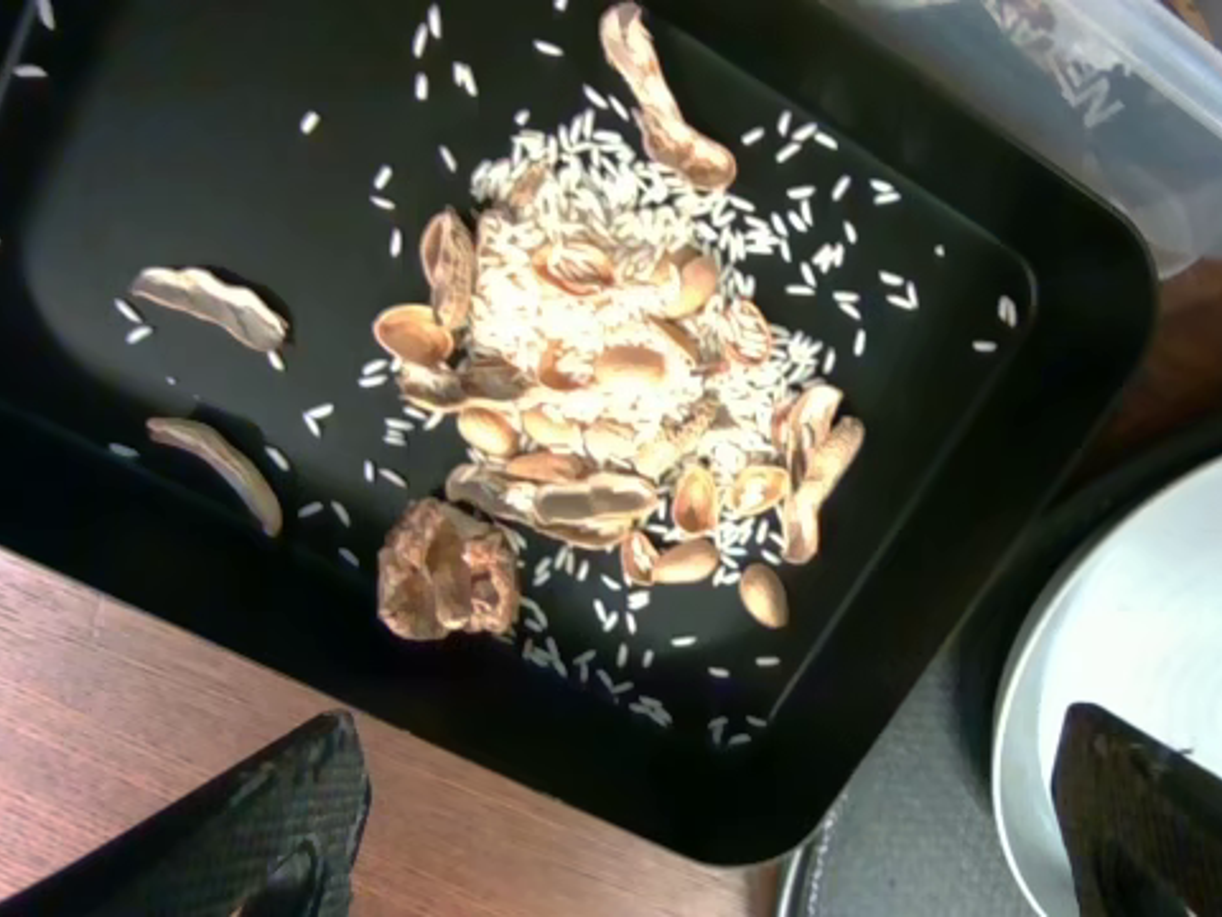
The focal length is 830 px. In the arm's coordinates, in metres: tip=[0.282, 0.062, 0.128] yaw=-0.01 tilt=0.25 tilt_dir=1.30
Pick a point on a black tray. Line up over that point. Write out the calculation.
Black tray: pixel (141, 166)
Spot straight below the gripper: (681, 482)
Error right in the image ≈ -0.131 m
Error up in the image ≈ 0.080 m
Image right, in the arm's axes = (cos(yaw), sin(yaw)) = (cos(-0.01), sin(-0.01)) = (1.000, -0.010)
Image up, in the arm's axes = (-sin(yaw), cos(yaw)) = (0.010, 1.000)
Move = error right · image right + error up · image up = -0.131 · (1.000, -0.010) + 0.080 · (0.010, 1.000) = (-0.130, 0.081) m
New position = tip + move = (0.282, 0.062) + (-0.130, 0.081) = (0.152, 0.143) m
Length of the move = √((-0.130)² + 0.081²) = 0.153 m
Already lined up (within 0.02 m)? 0.153 ≥ 0.02, so no
